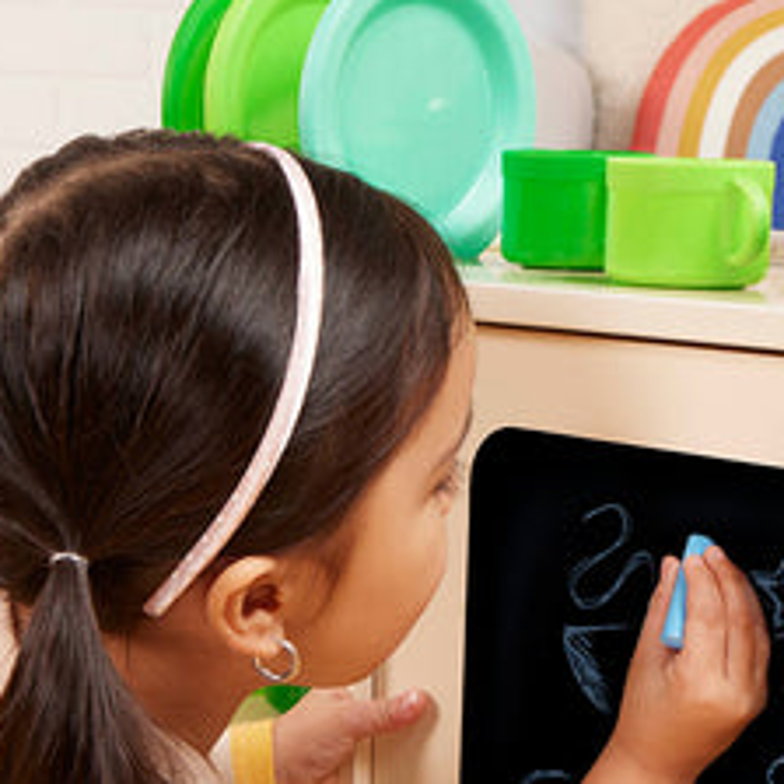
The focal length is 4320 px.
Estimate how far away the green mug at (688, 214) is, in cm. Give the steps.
Endpoints: (605, 223), (771, 223)
True size ≈ 7.3 cm
Size in pixels = 771 − 605 = 166 px
Depth = focal length × true size / size in pixels = 4320 × 7.3 / 166 = 190.0 cm
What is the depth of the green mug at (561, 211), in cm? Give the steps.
Endpoints: (553, 149), (553, 272)
True size ≈ 5.6 cm
Size in pixels = 272 − 149 = 123 px
Depth = focal length × true size / size in pixels = 4320 × 5.6 / 123 = 196.7 cm
